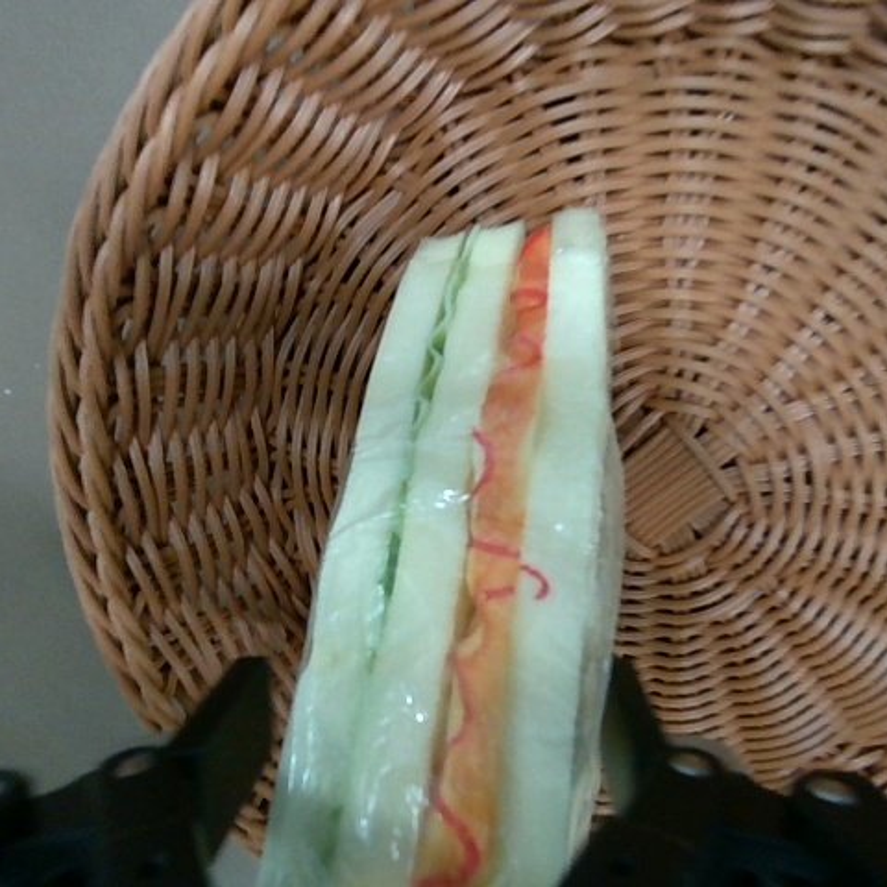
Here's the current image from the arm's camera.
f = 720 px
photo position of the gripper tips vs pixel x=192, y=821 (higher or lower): Higher
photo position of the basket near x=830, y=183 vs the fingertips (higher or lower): Higher
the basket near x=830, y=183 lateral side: Right
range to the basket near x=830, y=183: 16.9 cm
